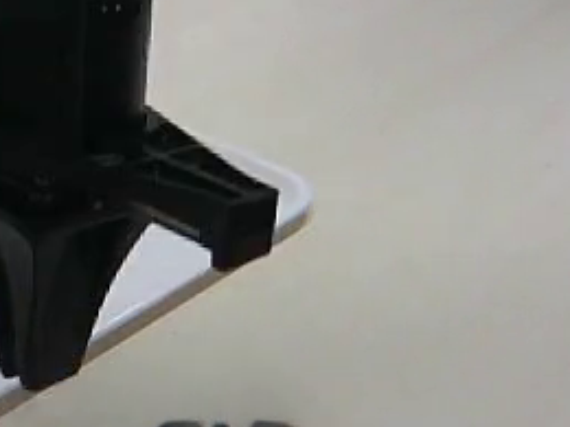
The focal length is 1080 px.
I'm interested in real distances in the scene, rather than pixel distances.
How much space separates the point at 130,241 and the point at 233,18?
18.76 inches

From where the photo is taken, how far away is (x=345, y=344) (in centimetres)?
44.5

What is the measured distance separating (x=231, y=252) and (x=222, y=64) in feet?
1.40

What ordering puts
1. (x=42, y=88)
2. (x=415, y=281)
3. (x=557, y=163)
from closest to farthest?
(x=42, y=88), (x=415, y=281), (x=557, y=163)

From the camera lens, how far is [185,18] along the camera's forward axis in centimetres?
76.4

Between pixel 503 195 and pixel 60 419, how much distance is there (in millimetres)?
265

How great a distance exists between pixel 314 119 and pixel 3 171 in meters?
0.36

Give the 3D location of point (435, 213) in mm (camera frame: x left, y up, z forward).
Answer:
(-74, 0, 539)

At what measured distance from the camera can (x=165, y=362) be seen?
17.01 inches

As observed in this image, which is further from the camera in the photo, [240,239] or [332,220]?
[332,220]

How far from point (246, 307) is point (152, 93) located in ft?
0.75

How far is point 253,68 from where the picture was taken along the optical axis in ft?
2.26

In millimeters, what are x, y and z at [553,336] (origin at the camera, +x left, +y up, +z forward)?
(-112, -51, 454)

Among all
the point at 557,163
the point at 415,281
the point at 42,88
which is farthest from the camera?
the point at 557,163

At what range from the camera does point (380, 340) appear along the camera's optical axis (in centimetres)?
44.8

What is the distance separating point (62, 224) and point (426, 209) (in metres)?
0.29

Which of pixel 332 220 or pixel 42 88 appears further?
pixel 332 220

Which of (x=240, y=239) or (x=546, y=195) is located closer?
(x=240, y=239)

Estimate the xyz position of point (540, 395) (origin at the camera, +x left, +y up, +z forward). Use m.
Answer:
(-0.099, -0.071, 0.420)

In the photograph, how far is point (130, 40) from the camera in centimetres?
28.5

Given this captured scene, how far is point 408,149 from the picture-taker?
0.60m

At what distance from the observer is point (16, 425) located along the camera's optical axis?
401 mm

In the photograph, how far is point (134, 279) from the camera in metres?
0.47
